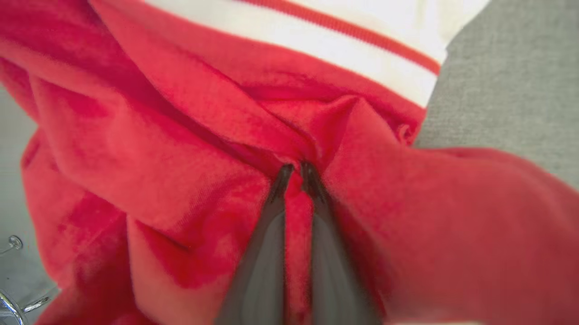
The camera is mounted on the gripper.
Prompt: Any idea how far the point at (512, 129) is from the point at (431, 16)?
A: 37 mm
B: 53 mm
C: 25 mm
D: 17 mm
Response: B

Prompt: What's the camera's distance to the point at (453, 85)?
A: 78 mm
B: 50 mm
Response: A

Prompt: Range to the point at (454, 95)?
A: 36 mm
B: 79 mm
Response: B

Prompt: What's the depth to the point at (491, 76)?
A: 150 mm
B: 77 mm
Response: B

